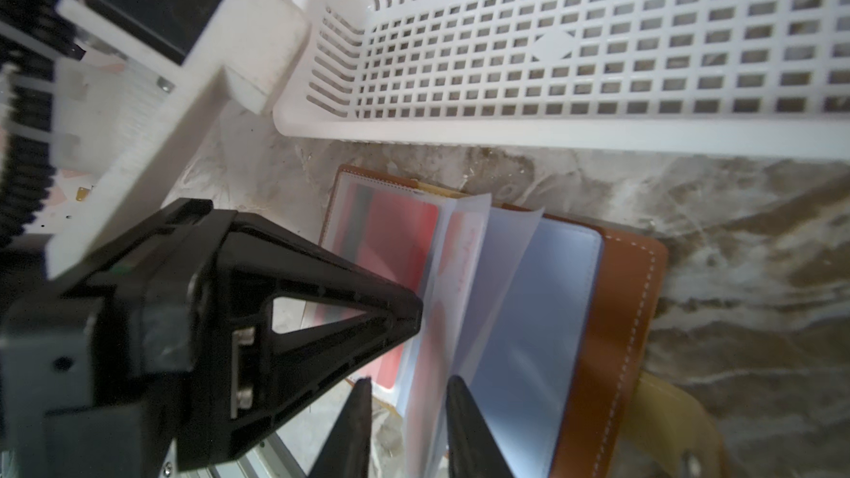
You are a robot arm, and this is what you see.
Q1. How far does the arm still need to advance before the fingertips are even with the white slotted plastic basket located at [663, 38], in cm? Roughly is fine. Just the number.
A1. 7

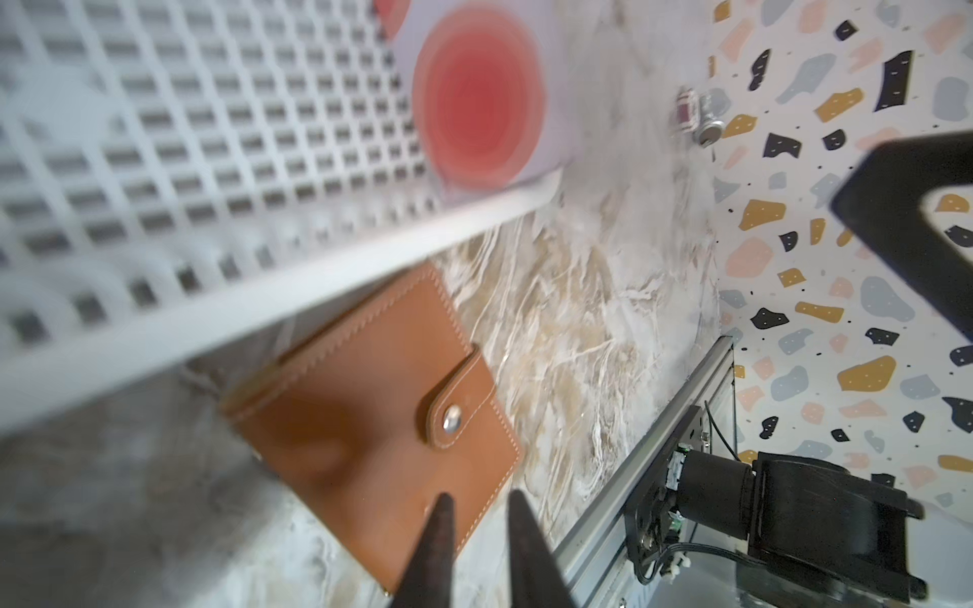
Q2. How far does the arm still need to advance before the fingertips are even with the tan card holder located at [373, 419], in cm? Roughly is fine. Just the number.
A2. 3

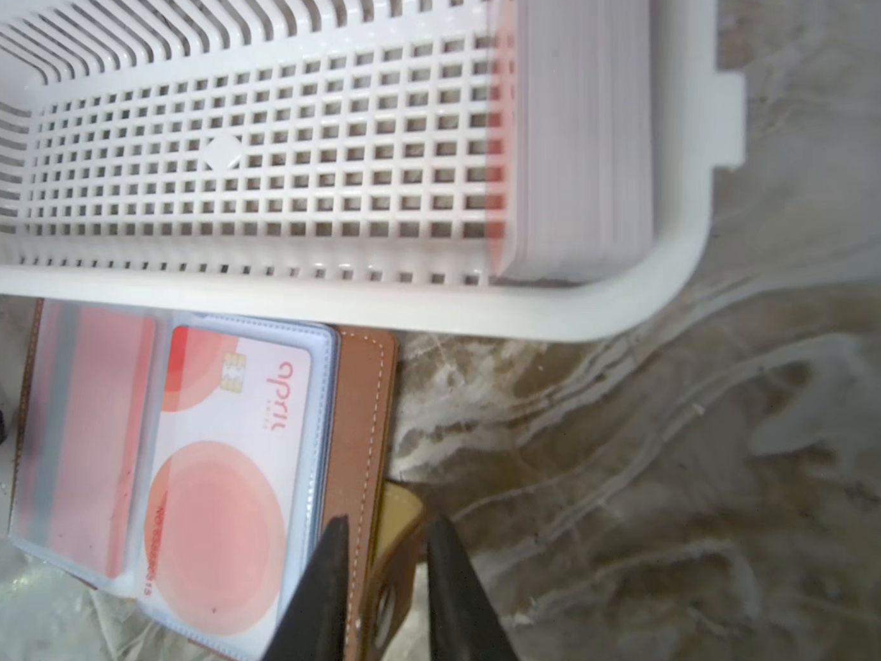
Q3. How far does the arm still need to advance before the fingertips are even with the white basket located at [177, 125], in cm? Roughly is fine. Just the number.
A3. 12

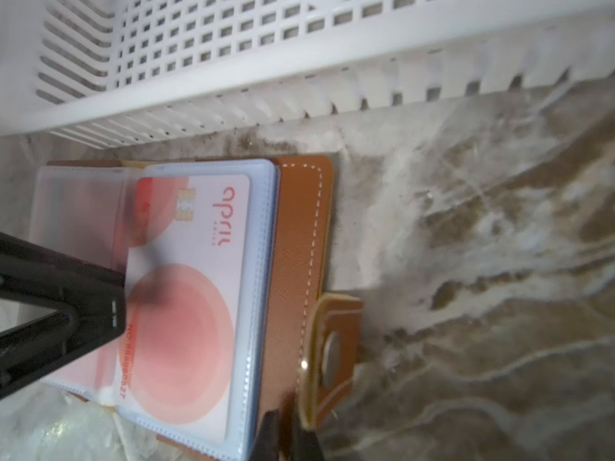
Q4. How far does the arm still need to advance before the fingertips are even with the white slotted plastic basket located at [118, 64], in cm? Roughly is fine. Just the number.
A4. 12

